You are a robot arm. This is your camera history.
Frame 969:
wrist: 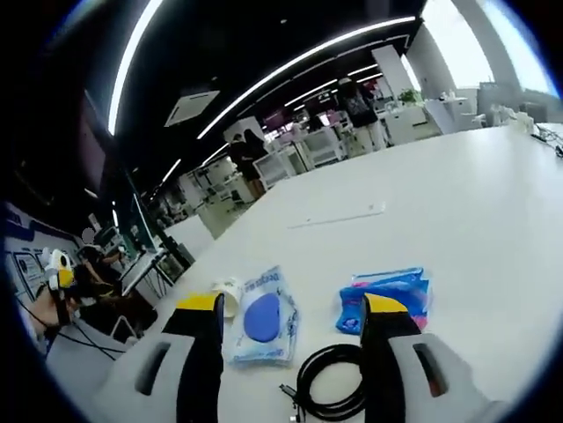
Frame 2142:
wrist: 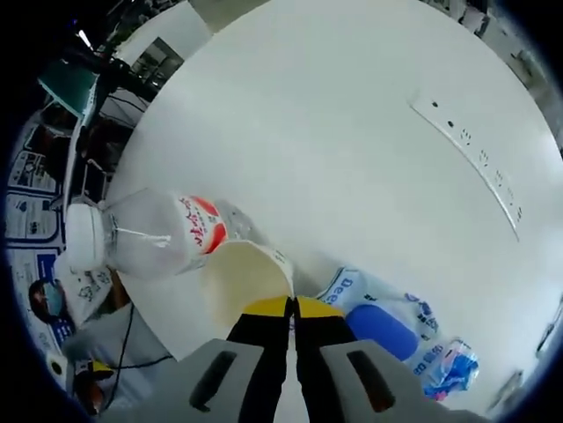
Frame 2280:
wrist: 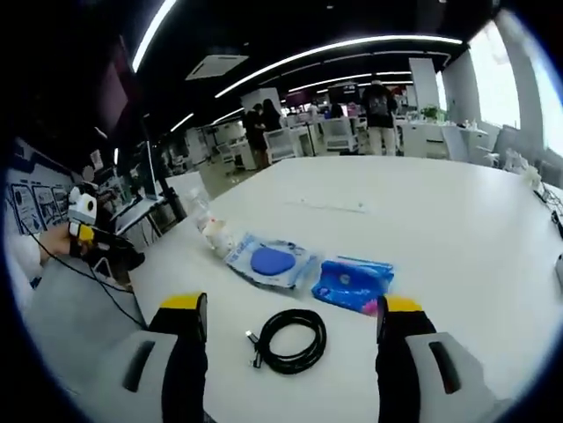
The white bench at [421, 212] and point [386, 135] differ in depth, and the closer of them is the white bench at [421, 212].
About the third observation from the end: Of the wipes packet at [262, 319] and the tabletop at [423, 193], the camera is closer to the wipes packet.
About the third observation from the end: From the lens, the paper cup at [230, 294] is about 1.1 ft away.
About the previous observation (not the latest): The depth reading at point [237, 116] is 0.7 ft.
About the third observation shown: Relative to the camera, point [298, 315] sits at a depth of 0.9 ft.
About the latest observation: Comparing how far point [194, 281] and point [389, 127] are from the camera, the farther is point [389, 127].
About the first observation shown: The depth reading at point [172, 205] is 15.6 ft.
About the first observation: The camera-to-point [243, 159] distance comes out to 11.3 ft.
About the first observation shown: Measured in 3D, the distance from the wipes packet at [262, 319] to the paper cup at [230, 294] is 0.3 ft.
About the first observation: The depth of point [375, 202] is 1.6 ft.
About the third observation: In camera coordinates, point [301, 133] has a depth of 11.7 ft.
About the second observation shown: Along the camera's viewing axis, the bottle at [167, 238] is 0.3 ft out.
